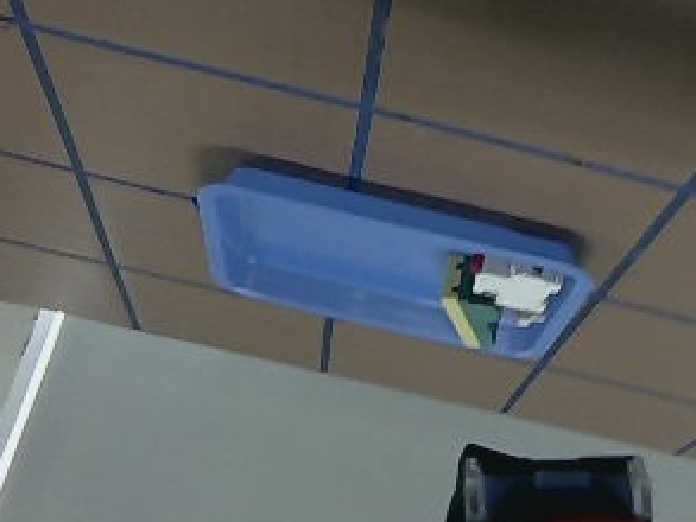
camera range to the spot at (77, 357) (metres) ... 2.56
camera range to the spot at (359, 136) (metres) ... 0.82
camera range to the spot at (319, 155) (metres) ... 0.86
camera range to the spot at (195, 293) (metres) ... 1.25
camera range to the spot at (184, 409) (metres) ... 2.52
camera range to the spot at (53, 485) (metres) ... 2.47
